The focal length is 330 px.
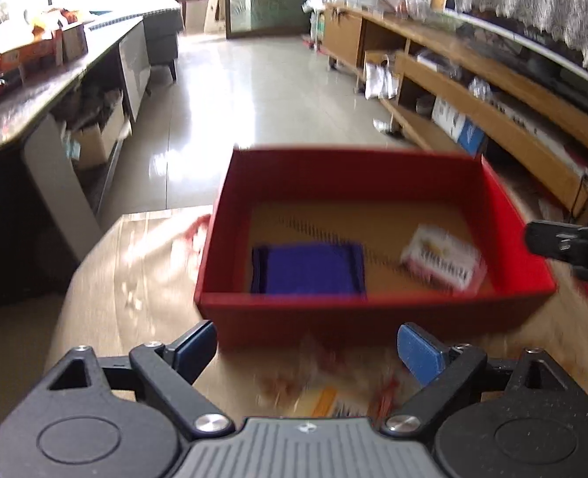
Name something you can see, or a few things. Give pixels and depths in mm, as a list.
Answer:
- blue packet (308, 268): 282 mm
- red box (391, 310): 203 mm

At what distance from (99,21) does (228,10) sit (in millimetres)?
1212

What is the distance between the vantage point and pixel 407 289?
10.97 inches

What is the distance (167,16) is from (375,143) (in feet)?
3.823

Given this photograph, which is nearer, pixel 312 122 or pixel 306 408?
pixel 306 408

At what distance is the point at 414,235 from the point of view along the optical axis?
12.62 inches

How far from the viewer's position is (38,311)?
0.441 meters

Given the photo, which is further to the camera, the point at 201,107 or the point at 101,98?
the point at 201,107

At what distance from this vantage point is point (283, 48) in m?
1.924

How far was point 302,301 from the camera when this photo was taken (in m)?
0.198

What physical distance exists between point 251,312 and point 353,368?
9.7 centimetres

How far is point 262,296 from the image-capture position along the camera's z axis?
269 millimetres

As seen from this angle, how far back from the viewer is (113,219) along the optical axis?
73.4cm

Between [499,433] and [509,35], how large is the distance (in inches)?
38.57

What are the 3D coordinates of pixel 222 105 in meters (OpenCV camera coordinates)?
(-0.289, -0.538, 1.212)

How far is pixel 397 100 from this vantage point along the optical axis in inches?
36.85

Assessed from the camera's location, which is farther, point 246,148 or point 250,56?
point 250,56

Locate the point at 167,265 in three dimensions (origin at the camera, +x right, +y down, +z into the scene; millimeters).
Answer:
(-124, 25, 301)
